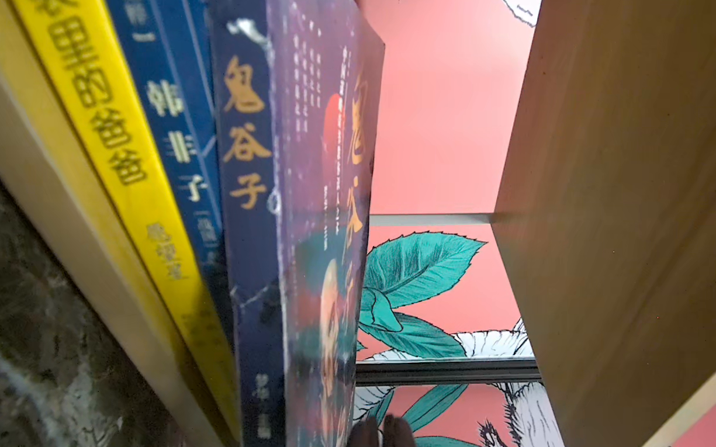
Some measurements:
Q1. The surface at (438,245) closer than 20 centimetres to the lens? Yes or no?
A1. no

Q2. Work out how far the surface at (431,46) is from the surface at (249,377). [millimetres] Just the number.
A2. 390

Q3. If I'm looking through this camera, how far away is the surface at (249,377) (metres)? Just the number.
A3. 0.094

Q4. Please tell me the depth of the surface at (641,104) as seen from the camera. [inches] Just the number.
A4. 5.8

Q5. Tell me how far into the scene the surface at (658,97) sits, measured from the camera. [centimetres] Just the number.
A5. 13.7

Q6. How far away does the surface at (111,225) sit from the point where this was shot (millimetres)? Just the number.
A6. 86

